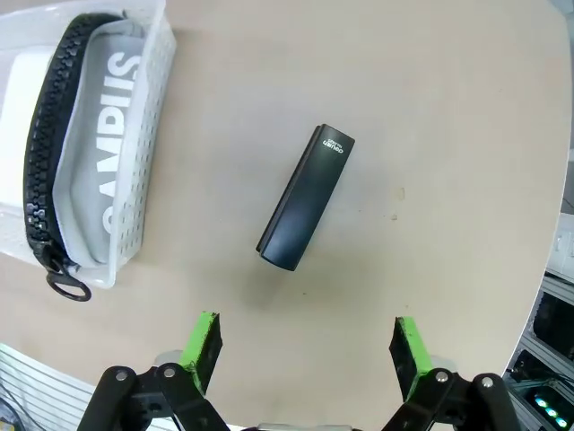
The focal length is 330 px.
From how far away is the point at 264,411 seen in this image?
311 mm

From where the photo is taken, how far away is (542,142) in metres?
0.241

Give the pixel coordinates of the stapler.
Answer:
(305, 211)

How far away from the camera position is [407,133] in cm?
25.5

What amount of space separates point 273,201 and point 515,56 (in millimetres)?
282

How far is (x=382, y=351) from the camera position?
288 millimetres

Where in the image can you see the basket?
(154, 108)

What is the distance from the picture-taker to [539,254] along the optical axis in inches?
10.17

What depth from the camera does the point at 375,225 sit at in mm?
270

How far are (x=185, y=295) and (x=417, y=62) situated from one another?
29.9cm

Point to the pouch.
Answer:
(103, 145)

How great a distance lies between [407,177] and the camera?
0.261 m

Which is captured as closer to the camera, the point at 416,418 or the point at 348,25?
the point at 416,418

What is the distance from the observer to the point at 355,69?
25.0cm

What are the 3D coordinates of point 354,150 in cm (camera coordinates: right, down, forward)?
(6.1, -6.2, 26.1)

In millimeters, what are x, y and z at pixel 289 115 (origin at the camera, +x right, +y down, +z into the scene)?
(7, -92, 261)

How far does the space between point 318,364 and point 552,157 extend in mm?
315

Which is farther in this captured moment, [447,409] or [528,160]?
[528,160]

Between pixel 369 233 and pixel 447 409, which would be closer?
pixel 447 409

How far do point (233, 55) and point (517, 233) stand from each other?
0.311 metres
